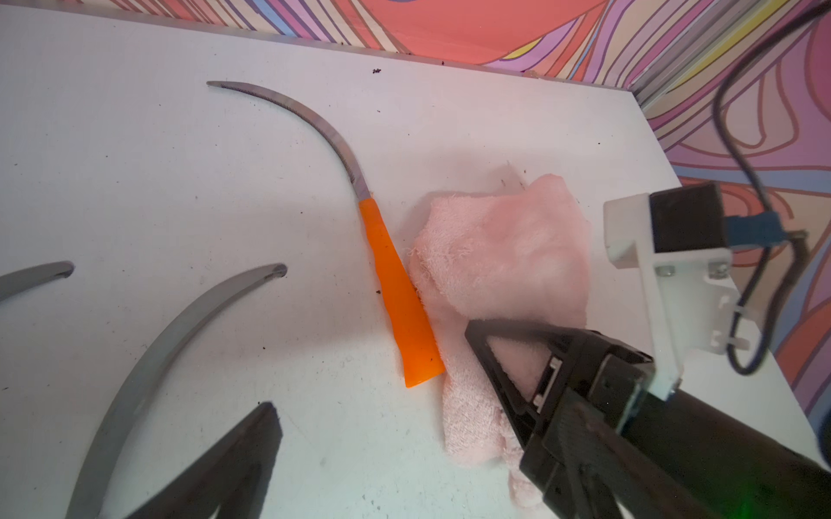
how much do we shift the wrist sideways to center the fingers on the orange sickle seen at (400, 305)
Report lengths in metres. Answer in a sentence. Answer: The horizontal offset in the image from the tool tip to the orange sickle seen at (400, 305) is 0.013 m left.
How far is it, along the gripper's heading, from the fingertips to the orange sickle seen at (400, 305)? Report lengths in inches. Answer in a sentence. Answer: Counting only the direction the gripper points, the orange sickle seen at (400, 305) is ahead of the jaw tips by 4.8 in.
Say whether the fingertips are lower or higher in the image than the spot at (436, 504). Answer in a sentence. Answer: The fingertips are higher in the image.
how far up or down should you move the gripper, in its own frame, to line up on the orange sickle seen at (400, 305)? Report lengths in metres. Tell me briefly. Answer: The gripper should go 0.047 m down.
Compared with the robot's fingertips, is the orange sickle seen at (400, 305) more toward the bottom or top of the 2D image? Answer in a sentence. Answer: The orange sickle seen at (400, 305) is closer to the top edge than the robot's fingertips.
